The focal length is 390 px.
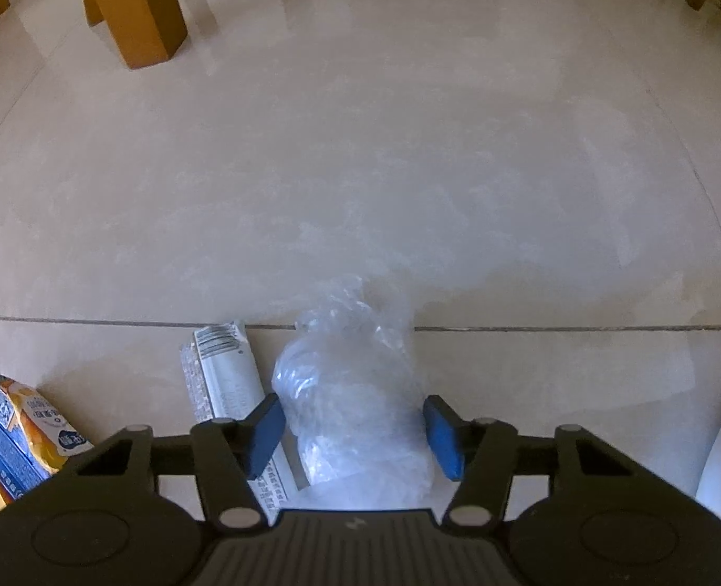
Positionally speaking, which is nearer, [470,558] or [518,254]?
[470,558]

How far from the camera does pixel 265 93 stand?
0.957ft

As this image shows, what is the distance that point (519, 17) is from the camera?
35.8 cm

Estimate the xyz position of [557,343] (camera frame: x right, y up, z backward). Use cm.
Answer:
(11.3, -2.8, -20.1)

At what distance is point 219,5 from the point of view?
1.269ft

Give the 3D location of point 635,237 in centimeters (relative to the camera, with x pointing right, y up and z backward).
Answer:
(20.1, 4.2, -23.0)

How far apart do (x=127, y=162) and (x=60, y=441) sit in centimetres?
22.6

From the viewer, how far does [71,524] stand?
1.71 inches

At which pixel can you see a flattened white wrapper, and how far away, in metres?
(226, 372), 0.187 metres

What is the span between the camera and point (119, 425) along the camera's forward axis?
18.7 centimetres

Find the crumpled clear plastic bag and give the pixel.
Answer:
(355,393)

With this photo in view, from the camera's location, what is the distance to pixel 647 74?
32.6 cm

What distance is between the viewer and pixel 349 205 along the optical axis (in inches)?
9.47

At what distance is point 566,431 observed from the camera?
0.283 feet

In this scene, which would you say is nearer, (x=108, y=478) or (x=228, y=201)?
(x=108, y=478)

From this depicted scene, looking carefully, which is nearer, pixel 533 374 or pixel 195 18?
pixel 533 374

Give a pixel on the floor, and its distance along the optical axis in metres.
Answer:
(360, 167), 0.253 metres

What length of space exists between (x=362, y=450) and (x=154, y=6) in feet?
1.351

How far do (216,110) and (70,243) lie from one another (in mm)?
163

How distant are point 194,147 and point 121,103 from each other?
5.68 inches
